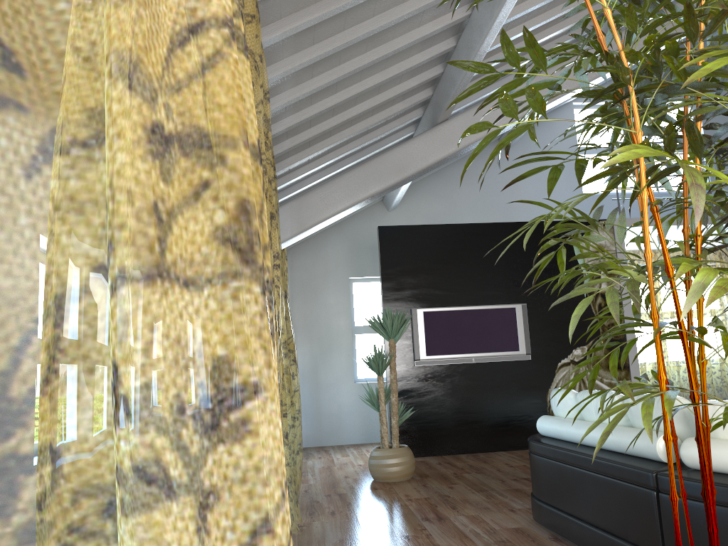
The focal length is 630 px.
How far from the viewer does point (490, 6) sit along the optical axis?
4.08 meters

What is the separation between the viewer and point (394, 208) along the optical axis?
353 inches

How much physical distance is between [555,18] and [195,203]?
9003 millimetres

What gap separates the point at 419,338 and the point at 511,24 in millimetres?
3391

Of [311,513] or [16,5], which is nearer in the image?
[311,513]

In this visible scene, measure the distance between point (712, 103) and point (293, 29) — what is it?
230 cm

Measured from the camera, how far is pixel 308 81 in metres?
4.14

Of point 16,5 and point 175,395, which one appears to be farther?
point 175,395

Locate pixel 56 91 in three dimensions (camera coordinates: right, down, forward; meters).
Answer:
(-3.03, -1.79, 6.20)

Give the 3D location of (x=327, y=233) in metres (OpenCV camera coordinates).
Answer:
(-0.52, -0.56, 8.90)

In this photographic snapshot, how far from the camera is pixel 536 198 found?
929cm

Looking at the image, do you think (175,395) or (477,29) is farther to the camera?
(175,395)

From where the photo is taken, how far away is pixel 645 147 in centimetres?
116

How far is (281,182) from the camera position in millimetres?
5771

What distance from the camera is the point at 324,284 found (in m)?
8.78

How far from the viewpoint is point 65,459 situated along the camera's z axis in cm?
1123

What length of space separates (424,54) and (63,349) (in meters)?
9.85

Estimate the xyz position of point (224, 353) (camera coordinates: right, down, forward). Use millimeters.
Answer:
(-2977, 1719, 13434)

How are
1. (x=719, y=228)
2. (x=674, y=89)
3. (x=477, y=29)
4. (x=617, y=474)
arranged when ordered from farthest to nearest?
1. (x=477, y=29)
2. (x=617, y=474)
3. (x=719, y=228)
4. (x=674, y=89)

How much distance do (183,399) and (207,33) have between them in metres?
7.46

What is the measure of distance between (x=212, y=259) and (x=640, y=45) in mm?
10482

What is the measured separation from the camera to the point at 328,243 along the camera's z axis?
887 centimetres

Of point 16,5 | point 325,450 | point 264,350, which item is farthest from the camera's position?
point 264,350
